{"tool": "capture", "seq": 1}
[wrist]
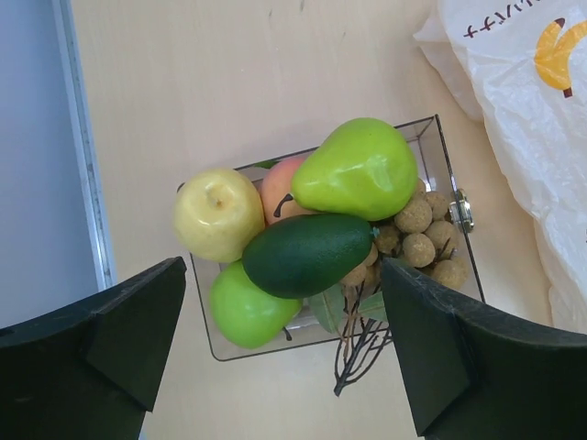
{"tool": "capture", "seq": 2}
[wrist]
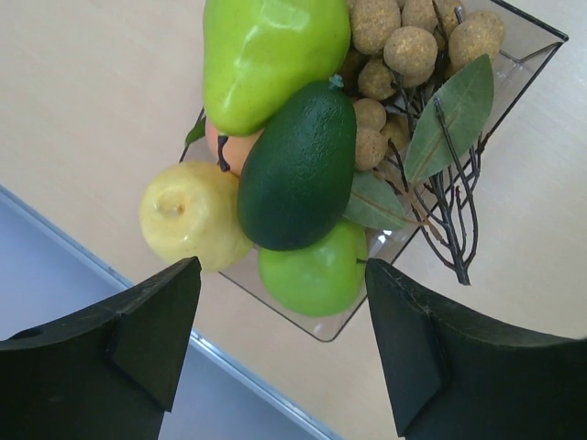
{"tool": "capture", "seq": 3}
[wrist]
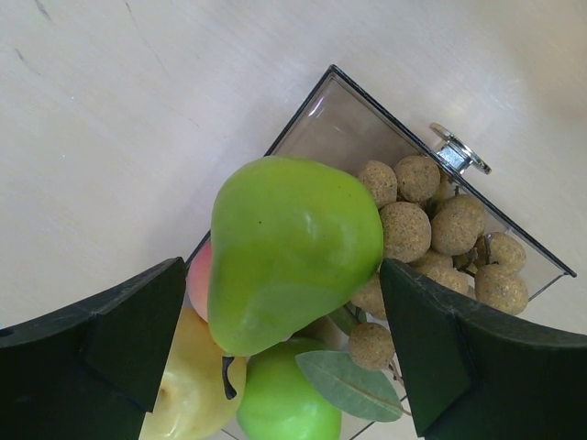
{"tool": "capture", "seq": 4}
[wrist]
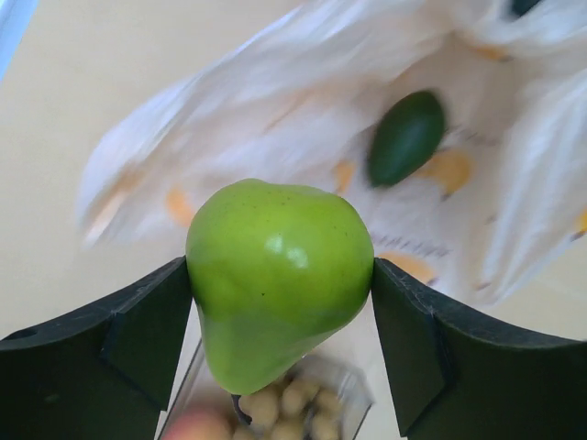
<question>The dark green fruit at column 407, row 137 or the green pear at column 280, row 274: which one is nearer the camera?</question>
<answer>green pear</answer>
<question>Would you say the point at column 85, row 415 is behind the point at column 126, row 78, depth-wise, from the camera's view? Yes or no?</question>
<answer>No</answer>
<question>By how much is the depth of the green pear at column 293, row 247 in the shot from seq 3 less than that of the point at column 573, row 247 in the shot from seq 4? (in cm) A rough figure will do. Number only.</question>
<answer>23</answer>
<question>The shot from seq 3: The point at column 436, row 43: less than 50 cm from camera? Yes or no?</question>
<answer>Yes</answer>
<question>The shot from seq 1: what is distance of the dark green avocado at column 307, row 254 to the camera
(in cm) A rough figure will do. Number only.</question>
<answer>24</answer>
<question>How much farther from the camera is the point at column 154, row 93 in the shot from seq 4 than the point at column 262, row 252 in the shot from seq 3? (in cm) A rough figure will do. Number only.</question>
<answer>24</answer>
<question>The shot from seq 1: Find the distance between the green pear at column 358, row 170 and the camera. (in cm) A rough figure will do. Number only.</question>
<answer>24</answer>
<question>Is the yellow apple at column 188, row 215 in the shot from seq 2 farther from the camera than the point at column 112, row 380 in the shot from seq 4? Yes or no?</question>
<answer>Yes</answer>
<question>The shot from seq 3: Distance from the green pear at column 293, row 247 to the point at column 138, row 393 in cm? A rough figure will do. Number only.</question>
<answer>7</answer>
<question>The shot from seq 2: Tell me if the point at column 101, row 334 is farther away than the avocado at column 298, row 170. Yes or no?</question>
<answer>No</answer>
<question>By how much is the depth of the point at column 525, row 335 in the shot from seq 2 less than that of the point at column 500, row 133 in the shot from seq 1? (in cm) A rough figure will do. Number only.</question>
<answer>19</answer>
